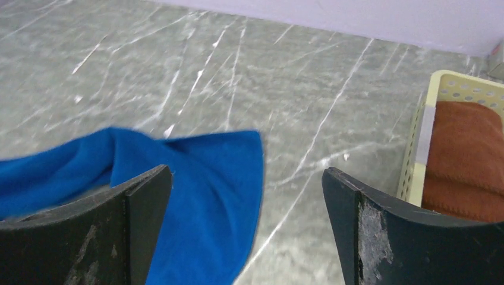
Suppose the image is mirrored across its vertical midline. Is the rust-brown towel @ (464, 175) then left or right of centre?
left
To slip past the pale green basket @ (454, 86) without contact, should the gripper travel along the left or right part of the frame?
left
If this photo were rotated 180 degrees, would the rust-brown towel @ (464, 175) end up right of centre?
no
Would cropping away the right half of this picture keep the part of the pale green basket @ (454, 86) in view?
no
